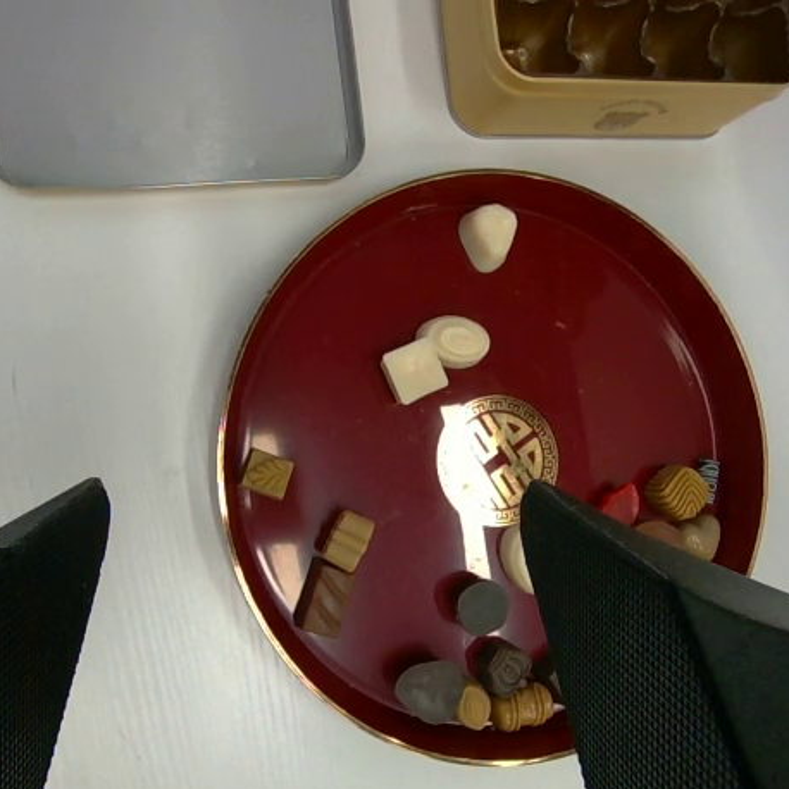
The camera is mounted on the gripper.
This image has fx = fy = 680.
- the plate at (612, 378) left-right offset from the fingertips: right by 16 cm
- TCP to the chocolate at (321, 607) along tool axis: 6 cm
- TCP advance needed to reach the plate at (612, 378): 18 cm
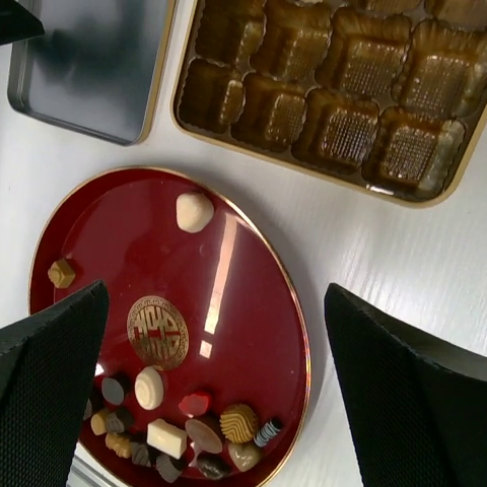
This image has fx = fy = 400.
- TCP to the chocolate at (204, 430) along tool axis: 1 cm
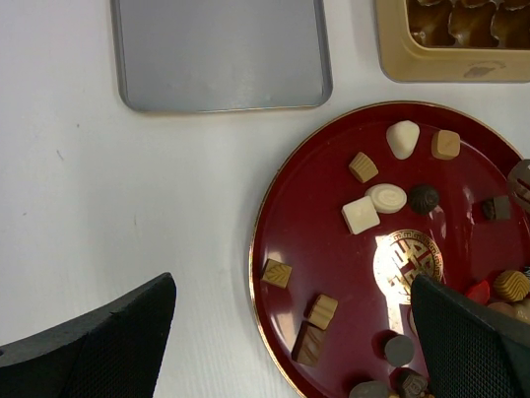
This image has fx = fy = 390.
- TCP to the gold tin at (468, 54) along tool axis: 25 cm
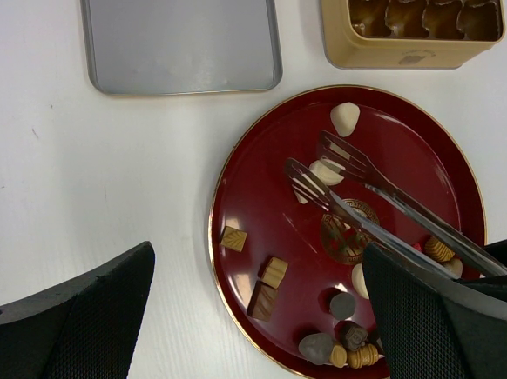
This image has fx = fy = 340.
- TCP to the plate at (405, 142) along tool axis: 22 cm
